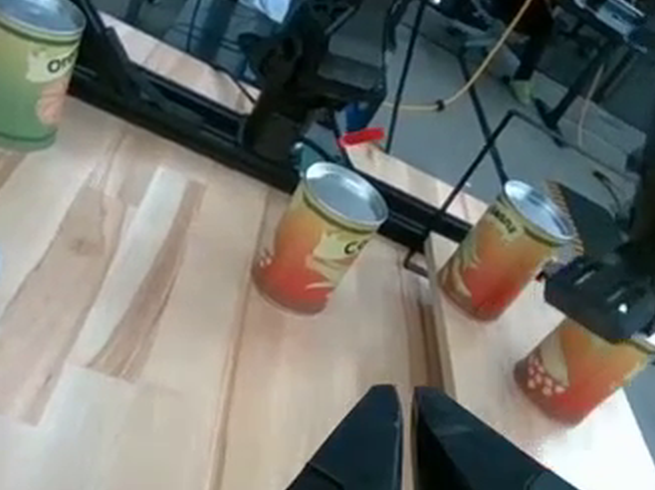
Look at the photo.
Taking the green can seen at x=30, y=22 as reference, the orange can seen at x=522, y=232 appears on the right side in the photo.
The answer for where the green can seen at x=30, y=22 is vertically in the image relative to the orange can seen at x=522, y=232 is up.
